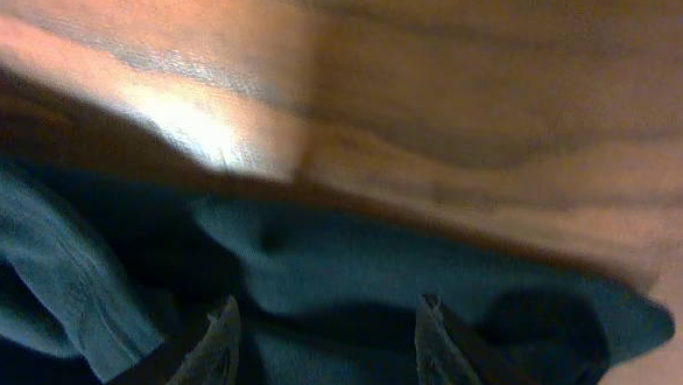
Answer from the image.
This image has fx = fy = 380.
Query: Depth of the spot at pixel column 231, row 4 from the viewer (meters)?
Result: Maybe 0.099 metres.
Query: Range to the spot at pixel column 406, row 271 (meters)?
Result: The camera is 0.129 metres from the spot at pixel column 406, row 271.
Query: i need the depth for the spot at pixel column 340, row 135
[meters]
Result: About 0.116 metres from the camera.
